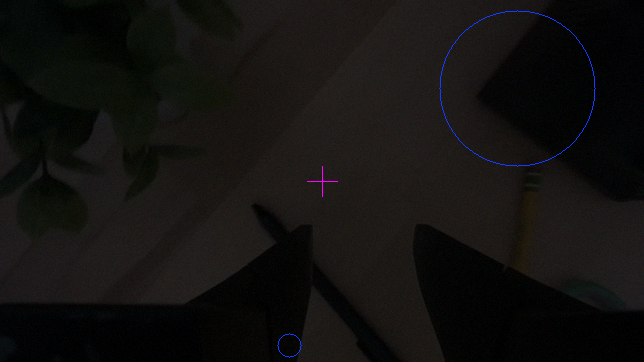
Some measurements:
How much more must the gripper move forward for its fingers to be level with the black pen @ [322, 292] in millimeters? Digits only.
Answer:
64
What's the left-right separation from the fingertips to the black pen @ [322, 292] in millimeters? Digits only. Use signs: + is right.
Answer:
-12
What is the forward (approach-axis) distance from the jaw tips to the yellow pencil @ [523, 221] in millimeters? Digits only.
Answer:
77
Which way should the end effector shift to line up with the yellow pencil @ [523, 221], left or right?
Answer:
right
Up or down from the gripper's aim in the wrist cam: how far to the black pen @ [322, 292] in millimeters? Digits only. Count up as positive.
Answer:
-71
